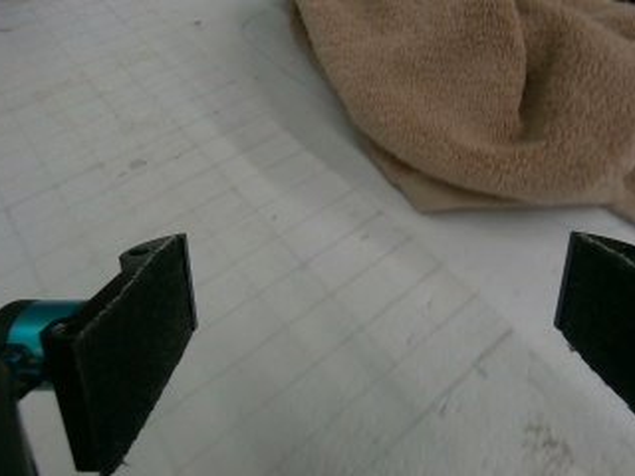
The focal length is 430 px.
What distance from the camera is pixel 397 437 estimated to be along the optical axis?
14.7 centimetres

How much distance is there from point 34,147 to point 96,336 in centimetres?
22.0

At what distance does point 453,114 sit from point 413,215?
5.1 cm

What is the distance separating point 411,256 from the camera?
19.1 centimetres

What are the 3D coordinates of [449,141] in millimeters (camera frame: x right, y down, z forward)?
(59, -43, 191)

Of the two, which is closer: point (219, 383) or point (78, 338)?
point (78, 338)

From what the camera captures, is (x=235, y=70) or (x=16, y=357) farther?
(x=235, y=70)

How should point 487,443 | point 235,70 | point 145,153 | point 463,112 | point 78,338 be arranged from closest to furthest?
point 78,338, point 487,443, point 463,112, point 145,153, point 235,70

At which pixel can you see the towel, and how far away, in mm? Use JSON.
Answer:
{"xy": [524, 110], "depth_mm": 195}

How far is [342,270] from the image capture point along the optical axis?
0.616 ft

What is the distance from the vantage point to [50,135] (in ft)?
0.80

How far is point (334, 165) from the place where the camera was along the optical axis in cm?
22.6

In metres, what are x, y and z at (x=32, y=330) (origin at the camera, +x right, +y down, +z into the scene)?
(-0.047, 0.015, 0.072)

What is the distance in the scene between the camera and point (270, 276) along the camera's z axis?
187 millimetres

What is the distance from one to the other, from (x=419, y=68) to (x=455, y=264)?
0.10m

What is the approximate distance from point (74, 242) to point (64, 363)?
158mm

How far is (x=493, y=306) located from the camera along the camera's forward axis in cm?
17.6

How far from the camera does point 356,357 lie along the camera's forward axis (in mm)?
164
